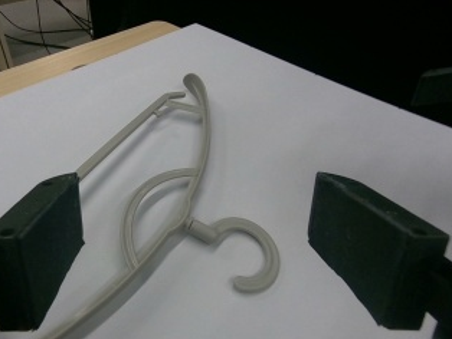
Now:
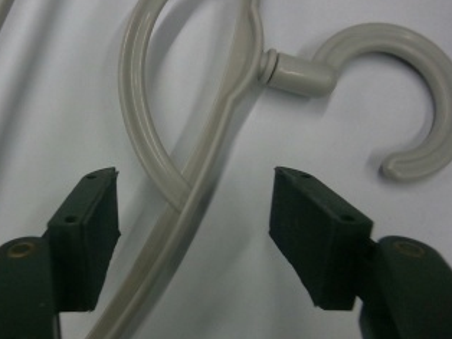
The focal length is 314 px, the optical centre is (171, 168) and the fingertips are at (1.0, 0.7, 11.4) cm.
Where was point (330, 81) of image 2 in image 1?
[215, 236]
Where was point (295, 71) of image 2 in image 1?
[200, 227]
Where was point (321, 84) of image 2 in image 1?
[212, 236]
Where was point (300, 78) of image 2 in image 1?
[202, 231]
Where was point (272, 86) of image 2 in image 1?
[190, 233]
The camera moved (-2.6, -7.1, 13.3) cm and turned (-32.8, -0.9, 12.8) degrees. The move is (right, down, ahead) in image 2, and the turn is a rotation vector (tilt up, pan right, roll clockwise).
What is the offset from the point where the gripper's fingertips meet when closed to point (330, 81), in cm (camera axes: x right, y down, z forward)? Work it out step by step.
Match in image 1: (215, 236)
Lens distortion: small
With the camera's turn undone = (215, 236) rotated by (32.8, 0.9, -12.8) degrees = (216, 38)
Shift in x = 216 - 330 = -114 px
Pixels from centre = 216 - 171 = 45 px
Depth = (focal length · move right - pixels from centre · move ahead) / shift = (314 · (-2.6) - 45 · 13.3) / (-114) = (-816.4 - 598.5) / (-114) = -1414.9 / (-114) = 12.4 cm
Right of the camera = (x - centre x) · depth / focal length = (330 - 171) · 12.4 / 314 = 6.3 cm
Down from the camera = (y - centre y) · depth / focal length = (81 - 168) · 12.4 / 314 = -3.4 cm
From the fingertips = (right, down, depth) - fingertips = (6.3, -3.4, 12.4) - (1.0, 0.7, 11.4) = (5.3, -4.1, 1.0) cm
Between the fingers? no
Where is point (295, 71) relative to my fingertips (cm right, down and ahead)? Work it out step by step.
Match in image 1: (200, 227)
Lens distortion: small
With the camera's turn undone = (200, 227) rotated by (32.8, 0.9, -12.8) degrees = (199, 32)
Shift in x = 199 - 295 = -96 px
Pixels from centre = 199 - 171 = 28 px
Depth = (focal length · move right - pixels from centre · move ahead) / shift = (314 · (-2.6) - 28 · 13.3) / (-96) = (-816.4 - 372.4) / (-96) = -1188.8 / (-96) = 12.4 cm
Right of the camera = (x - centre x) · depth / focal length = (295 - 171) · 12.4 / 314 = 4.9 cm
Down from the camera = (y - centre y) · depth / focal length = (71 - 168) · 12.4 / 314 = -3.8 cm
From the fingertips = (right, down, depth) - fingertips = (4.9, -3.8, 12.4) - (1.0, 0.7, 11.4) = (3.9, -4.5, 1.0) cm
Between the fingers? no
